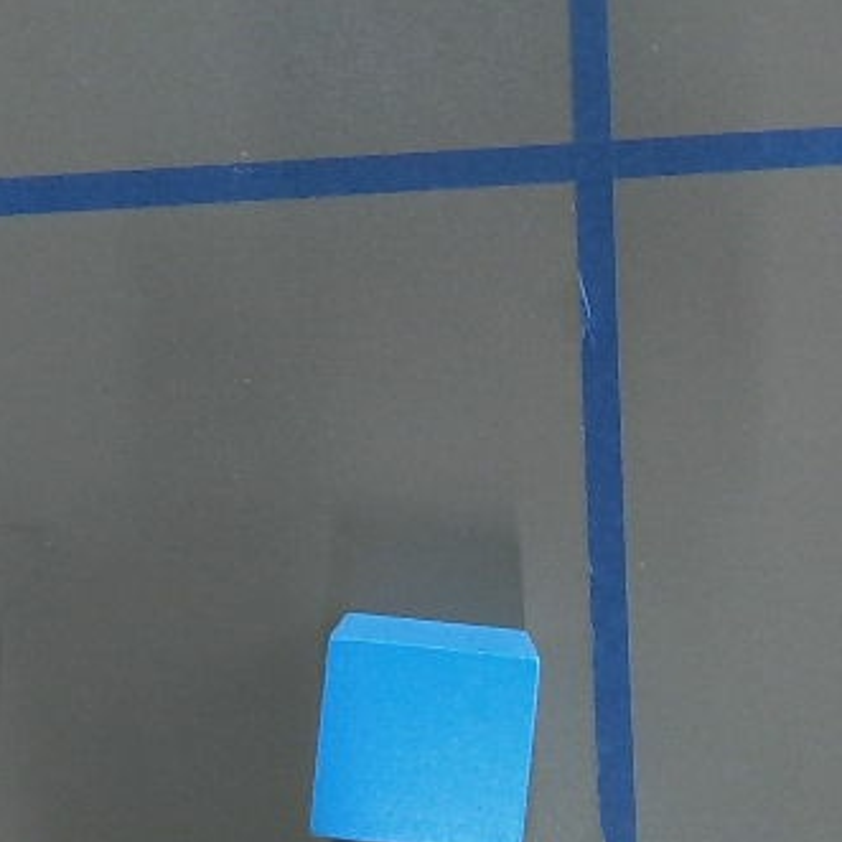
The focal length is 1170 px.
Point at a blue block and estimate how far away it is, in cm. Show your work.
Position in the image: (428, 700)
Endpoints: (323, 724), (530, 745)
Apparent size = √((530 - 323)² + (745 - 724)²) = 208 px
Actual size ≈ 4.9 cm
Distance = focal length · actual size / apparent size = 1170 · 4.9 / 208 = 27.6 cm
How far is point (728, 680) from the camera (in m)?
0.323
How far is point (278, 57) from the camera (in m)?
0.315
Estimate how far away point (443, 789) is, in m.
0.279
